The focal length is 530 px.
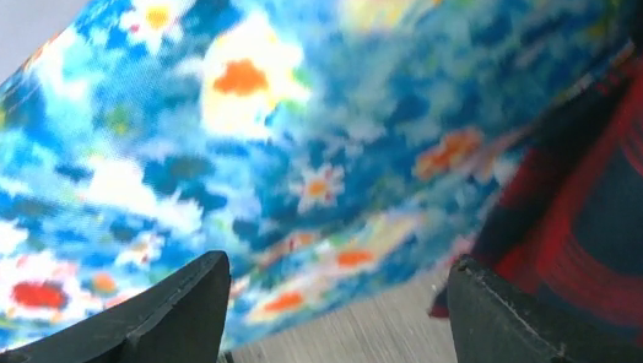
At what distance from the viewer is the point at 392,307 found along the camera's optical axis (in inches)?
19.53

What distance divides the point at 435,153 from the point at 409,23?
0.053 meters

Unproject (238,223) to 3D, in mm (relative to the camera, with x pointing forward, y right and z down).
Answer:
(184, -28, 15)

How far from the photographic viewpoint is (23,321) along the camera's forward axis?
8.96 inches

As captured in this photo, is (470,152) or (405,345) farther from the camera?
(405,345)

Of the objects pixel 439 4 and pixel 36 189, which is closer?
pixel 439 4

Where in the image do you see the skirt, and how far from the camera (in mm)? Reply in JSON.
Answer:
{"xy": [237, 97], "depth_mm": 152}

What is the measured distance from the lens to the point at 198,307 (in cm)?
12.2

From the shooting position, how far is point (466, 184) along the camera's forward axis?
0.203 meters

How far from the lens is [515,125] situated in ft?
0.591

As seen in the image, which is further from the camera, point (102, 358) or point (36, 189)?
point (36, 189)

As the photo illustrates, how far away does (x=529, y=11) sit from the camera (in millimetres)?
147

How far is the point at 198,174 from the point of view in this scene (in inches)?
6.63

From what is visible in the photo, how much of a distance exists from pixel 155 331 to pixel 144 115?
7.5 centimetres

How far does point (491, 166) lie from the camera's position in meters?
0.196

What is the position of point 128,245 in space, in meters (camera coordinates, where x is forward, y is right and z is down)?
(0.191, -0.067, 0.023)

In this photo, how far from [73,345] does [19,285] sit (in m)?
0.144

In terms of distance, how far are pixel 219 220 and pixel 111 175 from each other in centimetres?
3.7
